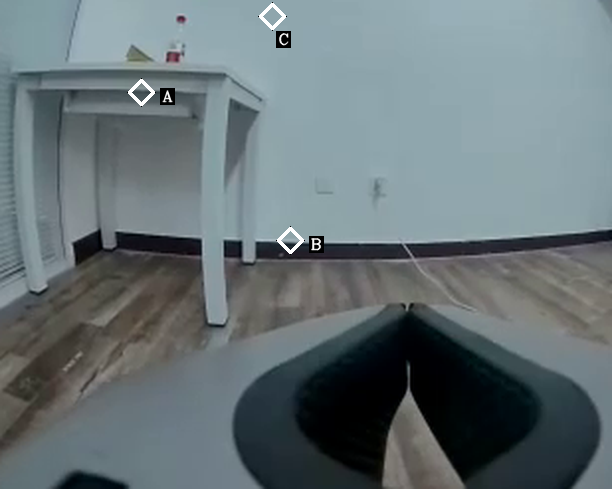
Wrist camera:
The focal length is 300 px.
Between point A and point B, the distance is 3.0 feet.
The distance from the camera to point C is 3.8 feet.
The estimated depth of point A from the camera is 2.7 feet.
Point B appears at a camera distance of 5.0 feet.
